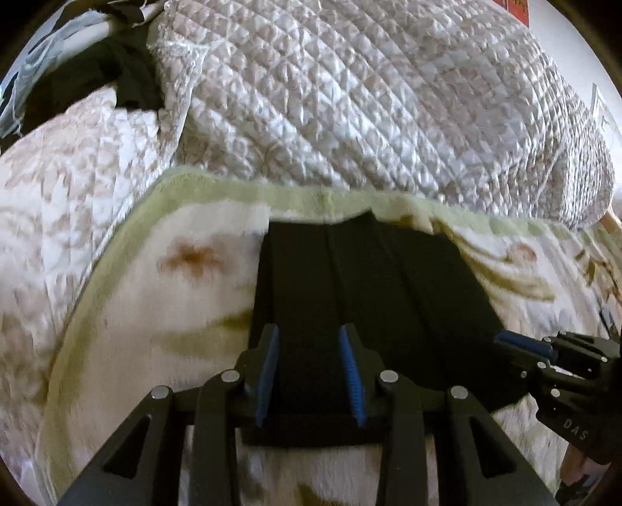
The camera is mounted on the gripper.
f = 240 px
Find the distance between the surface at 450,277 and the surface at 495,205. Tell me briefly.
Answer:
approx 14.1 in
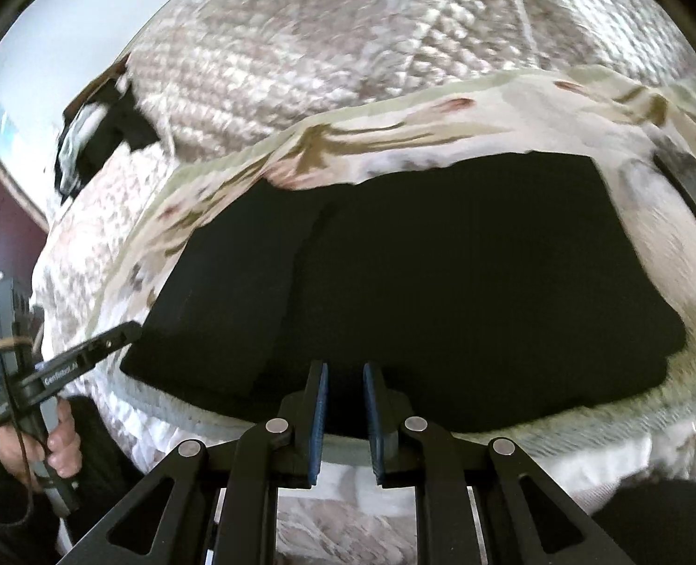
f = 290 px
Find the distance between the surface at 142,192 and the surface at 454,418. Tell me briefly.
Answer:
approx 26.7 in
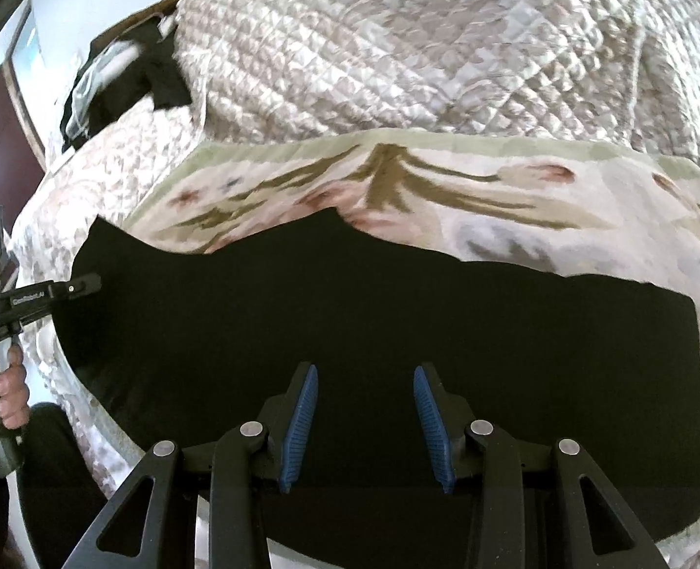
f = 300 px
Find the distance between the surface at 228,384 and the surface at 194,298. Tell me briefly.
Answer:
approx 3.8 in
